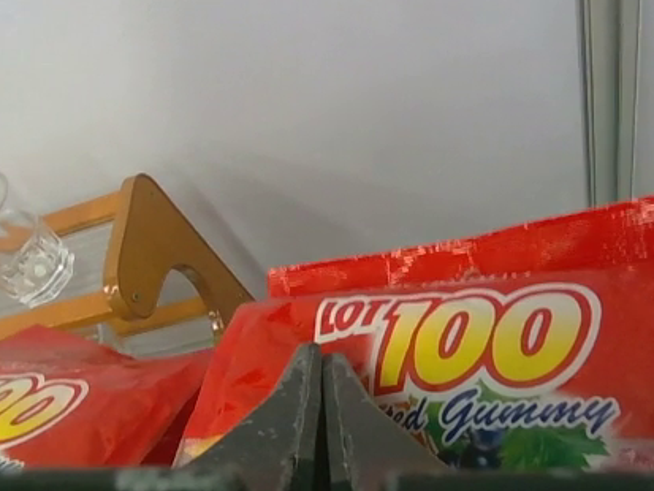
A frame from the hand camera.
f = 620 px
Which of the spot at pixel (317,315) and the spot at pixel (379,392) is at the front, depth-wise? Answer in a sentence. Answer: It looks like the spot at pixel (379,392) is nearer.
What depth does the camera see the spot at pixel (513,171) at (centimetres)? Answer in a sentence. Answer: It's 52.3 cm away.
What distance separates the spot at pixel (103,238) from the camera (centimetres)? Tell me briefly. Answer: Looks like 41.7 cm.
